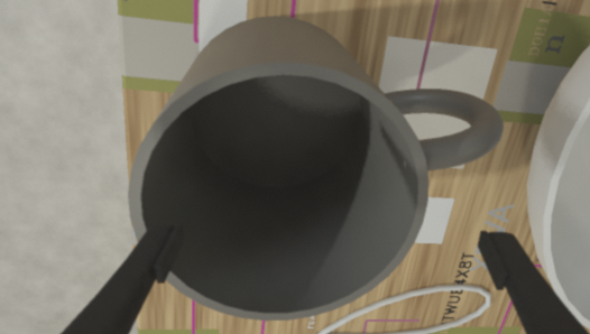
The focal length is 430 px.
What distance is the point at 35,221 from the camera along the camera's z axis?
1.07m

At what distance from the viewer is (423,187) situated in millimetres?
117

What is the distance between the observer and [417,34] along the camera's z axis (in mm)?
180

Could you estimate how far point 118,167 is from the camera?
1.02 metres

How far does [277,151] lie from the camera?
0.20 metres

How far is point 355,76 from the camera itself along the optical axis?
4.09 inches

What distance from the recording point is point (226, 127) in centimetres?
18.9

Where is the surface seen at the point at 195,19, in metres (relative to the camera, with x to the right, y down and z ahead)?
(-0.039, -0.058, 0.173)

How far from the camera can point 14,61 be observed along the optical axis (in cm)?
90.6

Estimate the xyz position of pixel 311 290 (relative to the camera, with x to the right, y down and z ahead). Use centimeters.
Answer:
(0.6, 4.0, 14.0)
